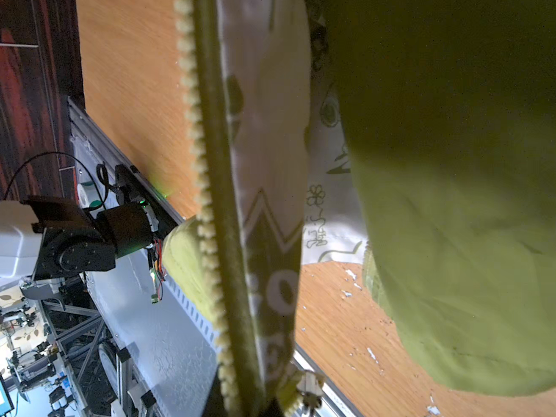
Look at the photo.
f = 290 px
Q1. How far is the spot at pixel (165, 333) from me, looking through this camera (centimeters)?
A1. 47.0

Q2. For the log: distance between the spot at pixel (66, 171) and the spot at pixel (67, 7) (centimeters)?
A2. 29.5

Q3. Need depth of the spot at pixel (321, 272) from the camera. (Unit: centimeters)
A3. 23.2

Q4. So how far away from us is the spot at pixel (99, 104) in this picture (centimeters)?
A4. 41.5

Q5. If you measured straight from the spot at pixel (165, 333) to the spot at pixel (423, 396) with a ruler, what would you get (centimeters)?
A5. 40.1

